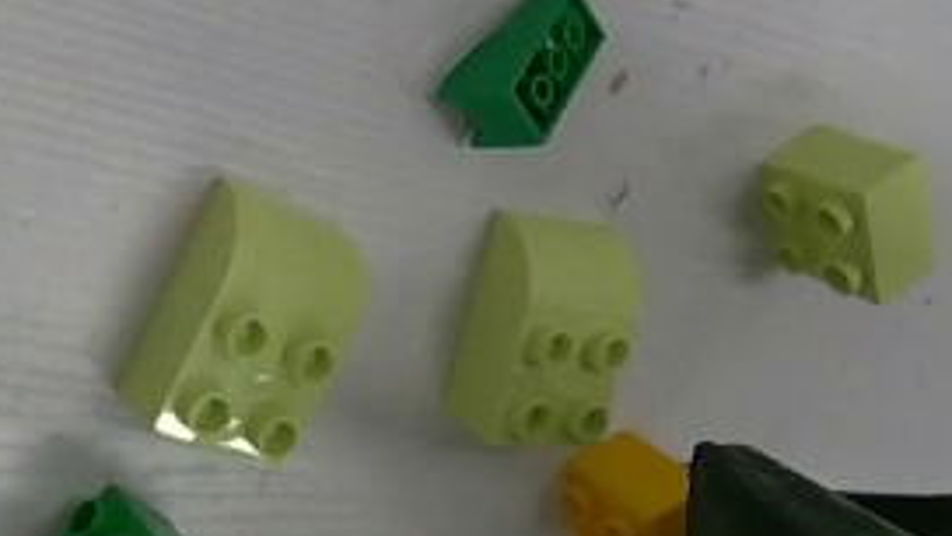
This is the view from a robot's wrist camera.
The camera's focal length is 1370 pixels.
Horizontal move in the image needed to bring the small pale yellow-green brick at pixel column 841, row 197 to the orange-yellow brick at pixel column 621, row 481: left.
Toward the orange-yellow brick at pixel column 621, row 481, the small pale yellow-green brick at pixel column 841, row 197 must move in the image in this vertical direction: down.
